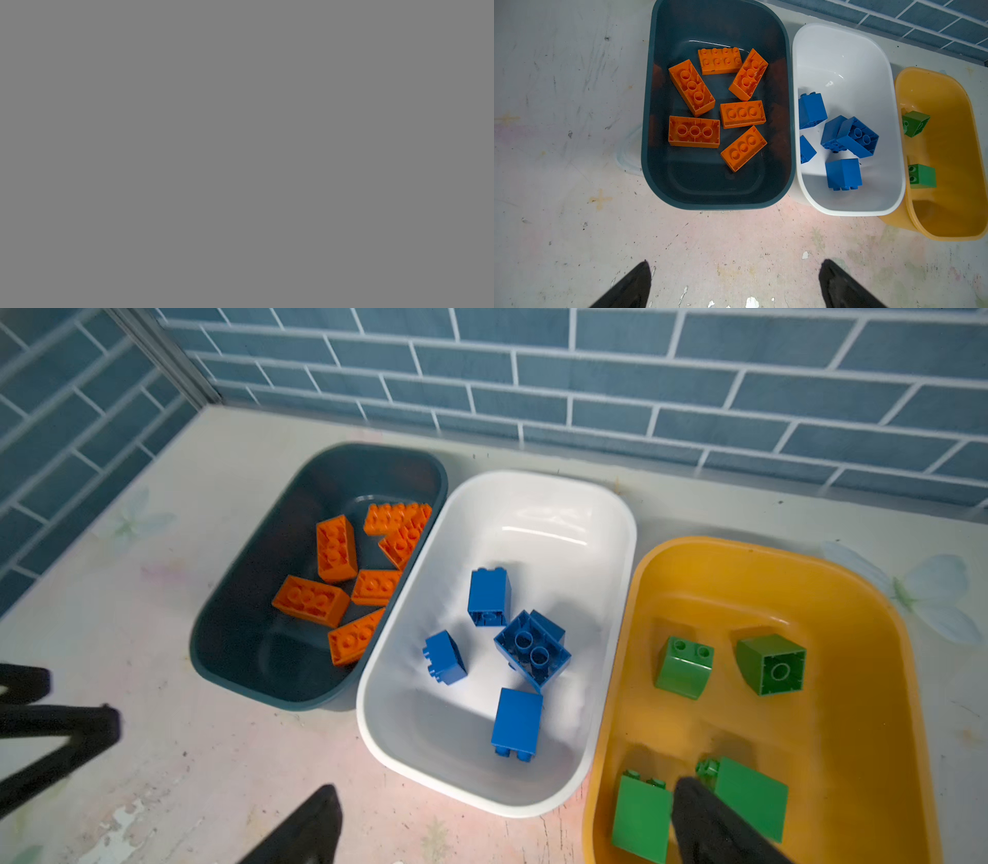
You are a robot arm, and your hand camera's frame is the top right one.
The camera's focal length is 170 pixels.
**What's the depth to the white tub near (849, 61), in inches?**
11.2 in

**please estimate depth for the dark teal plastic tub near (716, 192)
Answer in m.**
0.237 m

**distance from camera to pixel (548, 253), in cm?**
18.9 cm

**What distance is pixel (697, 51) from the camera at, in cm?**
25.9 cm

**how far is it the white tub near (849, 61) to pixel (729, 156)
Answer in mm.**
251 mm

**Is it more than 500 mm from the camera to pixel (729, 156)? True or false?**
false

